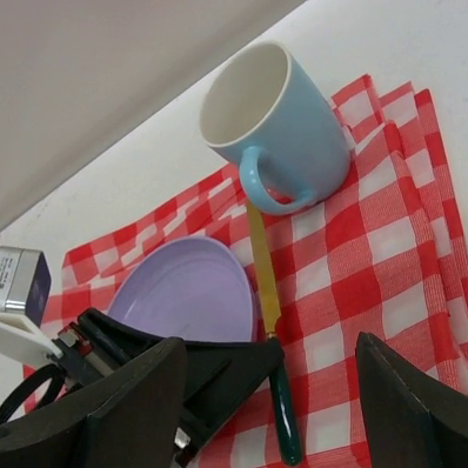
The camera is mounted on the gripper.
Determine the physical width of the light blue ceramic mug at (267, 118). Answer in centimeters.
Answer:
Roughly 7.4 cm.
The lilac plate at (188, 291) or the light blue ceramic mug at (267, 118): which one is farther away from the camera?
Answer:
The lilac plate sits farther back.
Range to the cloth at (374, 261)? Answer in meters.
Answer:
Close to 0.309 m.
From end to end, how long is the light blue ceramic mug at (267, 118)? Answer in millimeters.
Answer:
It comes to about 118 mm.
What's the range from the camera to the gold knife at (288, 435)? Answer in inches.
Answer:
Close to 11.4 in.
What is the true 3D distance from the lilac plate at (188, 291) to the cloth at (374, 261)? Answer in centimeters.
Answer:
They're about 18.5 cm apart.
